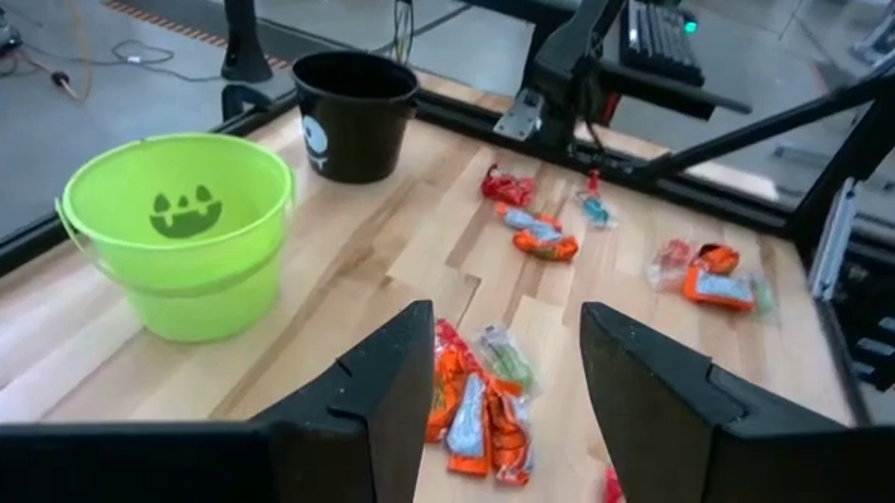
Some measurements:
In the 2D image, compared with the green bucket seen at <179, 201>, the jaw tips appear lower.
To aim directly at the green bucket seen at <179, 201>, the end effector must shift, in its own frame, down.
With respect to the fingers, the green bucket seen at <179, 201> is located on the left.
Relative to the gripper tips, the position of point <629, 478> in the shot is lower.
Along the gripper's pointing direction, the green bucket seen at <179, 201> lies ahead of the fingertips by 31.3 cm.
